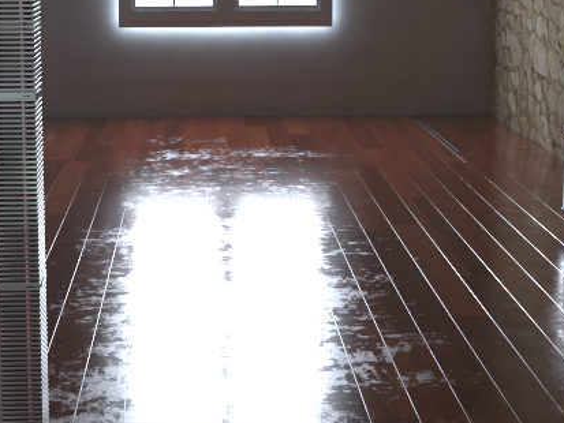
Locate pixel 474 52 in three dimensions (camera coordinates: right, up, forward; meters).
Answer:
(1.45, 1.20, 9.12)

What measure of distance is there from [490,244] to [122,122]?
13.0ft

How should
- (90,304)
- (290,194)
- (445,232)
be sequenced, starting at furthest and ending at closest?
(290,194), (445,232), (90,304)

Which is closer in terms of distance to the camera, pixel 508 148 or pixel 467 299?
pixel 467 299

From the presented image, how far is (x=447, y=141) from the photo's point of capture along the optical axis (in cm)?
818

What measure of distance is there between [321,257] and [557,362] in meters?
1.45

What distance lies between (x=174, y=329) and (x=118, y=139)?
12.8 feet

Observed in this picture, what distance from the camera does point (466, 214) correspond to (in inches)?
239

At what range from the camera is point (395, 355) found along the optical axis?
414cm

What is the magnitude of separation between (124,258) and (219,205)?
3.52 feet

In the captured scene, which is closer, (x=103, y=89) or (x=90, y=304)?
(x=90, y=304)

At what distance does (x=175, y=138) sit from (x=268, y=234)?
8.57 feet

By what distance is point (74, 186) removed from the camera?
6663 millimetres

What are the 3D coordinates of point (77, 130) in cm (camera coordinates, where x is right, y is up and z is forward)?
(-144, 57, 845)

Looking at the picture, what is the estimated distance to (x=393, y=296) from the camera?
4767mm

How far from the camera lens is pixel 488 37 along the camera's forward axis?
910 centimetres

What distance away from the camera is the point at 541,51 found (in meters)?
7.81

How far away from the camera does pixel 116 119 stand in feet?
29.3

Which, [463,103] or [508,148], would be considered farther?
[463,103]

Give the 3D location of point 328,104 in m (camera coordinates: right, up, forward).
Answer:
(0.35, 0.81, 9.14)

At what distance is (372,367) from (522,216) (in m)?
2.27

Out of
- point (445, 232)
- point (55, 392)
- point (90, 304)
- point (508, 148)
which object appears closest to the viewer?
point (55, 392)

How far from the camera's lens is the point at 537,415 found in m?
3.67
